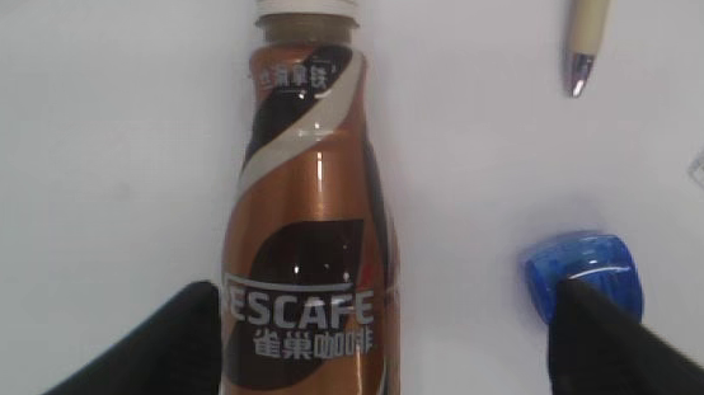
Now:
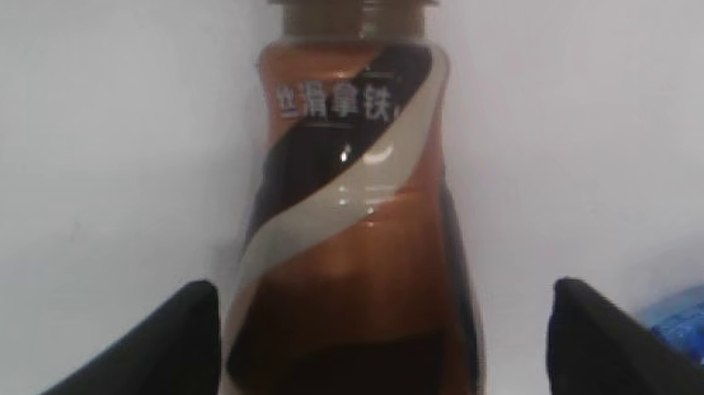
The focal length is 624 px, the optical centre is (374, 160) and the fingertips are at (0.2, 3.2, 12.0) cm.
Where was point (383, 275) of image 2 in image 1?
[324, 181]
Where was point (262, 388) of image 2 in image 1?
[248, 255]
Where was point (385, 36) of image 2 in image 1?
[324, 40]
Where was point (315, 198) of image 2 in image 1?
[282, 136]
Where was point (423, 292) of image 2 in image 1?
[350, 194]
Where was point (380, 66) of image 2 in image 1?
[320, 56]
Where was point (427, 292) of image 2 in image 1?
[352, 195]
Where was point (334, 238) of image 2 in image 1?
[294, 158]
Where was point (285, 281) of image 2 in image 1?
[264, 187]
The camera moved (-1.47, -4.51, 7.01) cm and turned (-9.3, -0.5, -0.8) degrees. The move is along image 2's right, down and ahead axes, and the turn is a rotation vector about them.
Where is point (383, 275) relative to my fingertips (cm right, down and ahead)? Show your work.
In image 1: (324, 181)
Lens distortion: small
Corrected for the turn = (324, 181) rotated by (9.3, 0.5, 0.8) degrees = (330, 79)
Disparity in y = 79 − 275 = -196 px
Pixels from centre = 79 − 160 = -81 px
Depth = (focal length × move down − pixels from centre × move ahead) ÷ disparity = (624 × (-4.51) − (-81) × 7.01) ÷ (-196) = (-2814.24 − (-567.81)) ÷ (-196) = -2246.43 ÷ (-196) = 11.5 cm
Right of the camera = (x − centre x) × depth ÷ focal length = (383 − 374) × 11.5 ÷ 624 = 0.2 cm
Down from the camera = (y − centre y) × depth ÷ focal length = (275 − 160) × 11.5 ÷ 624 = 2.1 cm
From the fingertips = (right, down, depth) − fingertips = (0.2, 2.1, 11.5) − (0.2, 3.2, 12.0) = (0.0, -1.1, -0.5) cm
Between the fingers? maybe
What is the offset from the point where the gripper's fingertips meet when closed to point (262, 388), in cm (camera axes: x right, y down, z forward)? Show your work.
In image 1: (248, 255)
Lens distortion: small
Corrected for the turn = (248, 255) rotated by (9.3, 0.5, 0.8) degrees = (254, 151)
Disparity in y = 151 − 388 = -237 px
Pixels from centre = 151 − 160 = -9 px
Depth = (focal length × move down − pixels from centre × move ahead) ÷ disparity = (624 × (-4.51) − (-9) × 7.01) ÷ (-237) = (-2814.24 − (-63.09)) ÷ (-237) = -2751.15 ÷ (-237) = 11.6 cm
Right of the camera = (x − centre x) × depth ÷ focal length = (262 − 374) × 11.6 ÷ 624 = -2.1 cm
Down from the camera = (y − centre y) × depth ÷ focal length = (388 − 160) × 11.6 ÷ 624 = 4.2 cm
From the fingertips = (right, down, depth) − fingertips = (-2.1, 4.2, 11.6) − (0.2, 3.2, 12.0) = (-2.3, 1.0, -0.4) cm
Between the fingers? maybe
